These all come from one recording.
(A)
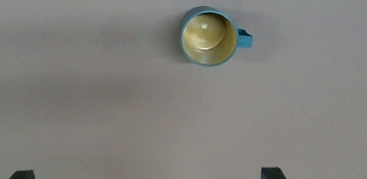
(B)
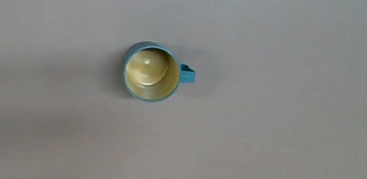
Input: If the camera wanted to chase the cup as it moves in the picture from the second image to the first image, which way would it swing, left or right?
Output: Right.
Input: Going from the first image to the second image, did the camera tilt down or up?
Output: Up.
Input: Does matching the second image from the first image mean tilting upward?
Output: Yes.
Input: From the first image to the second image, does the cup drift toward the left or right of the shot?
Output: Left.
